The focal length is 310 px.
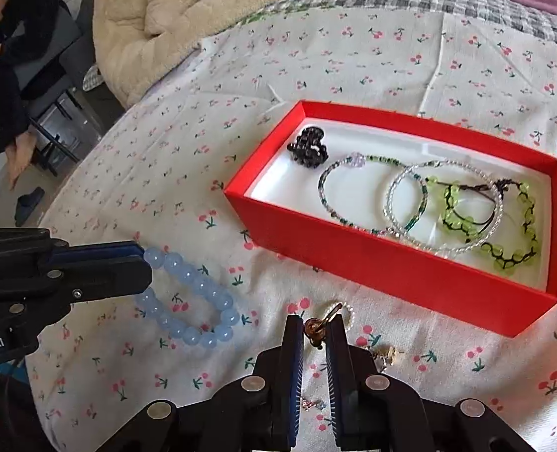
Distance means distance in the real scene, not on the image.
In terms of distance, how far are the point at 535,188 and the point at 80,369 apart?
35.4 centimetres

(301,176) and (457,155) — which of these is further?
(301,176)

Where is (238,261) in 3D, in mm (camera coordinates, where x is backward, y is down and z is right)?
(-206, 24, -27)

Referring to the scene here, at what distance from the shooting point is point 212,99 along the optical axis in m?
0.354

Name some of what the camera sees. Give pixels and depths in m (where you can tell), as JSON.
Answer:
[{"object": "person", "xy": [11, 41]}, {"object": "gold ring", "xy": [314, 329]}, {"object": "red box", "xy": [394, 264], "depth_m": 0.133}, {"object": "tiny earring", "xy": [312, 405], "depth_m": 0.146}, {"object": "green bead bracelet", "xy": [489, 220]}, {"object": "pale blue bead bracelet", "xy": [195, 294]}]

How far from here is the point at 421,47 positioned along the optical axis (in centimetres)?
28.3

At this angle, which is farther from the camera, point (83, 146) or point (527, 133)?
point (83, 146)

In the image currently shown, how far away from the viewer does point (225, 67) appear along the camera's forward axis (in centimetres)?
41.5

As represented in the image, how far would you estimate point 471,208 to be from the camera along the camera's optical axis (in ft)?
0.464

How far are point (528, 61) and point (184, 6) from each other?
0.667 metres

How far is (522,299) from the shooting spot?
95 mm

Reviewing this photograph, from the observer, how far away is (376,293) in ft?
0.549

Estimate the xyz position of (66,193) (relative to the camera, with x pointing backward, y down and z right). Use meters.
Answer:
(-0.413, -0.059, -0.347)

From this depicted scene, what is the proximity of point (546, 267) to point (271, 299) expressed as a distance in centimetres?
15.7

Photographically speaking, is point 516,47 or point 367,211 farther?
point 516,47

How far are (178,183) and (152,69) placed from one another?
16.52 inches

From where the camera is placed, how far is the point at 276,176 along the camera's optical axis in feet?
0.639

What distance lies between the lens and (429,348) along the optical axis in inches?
5.52
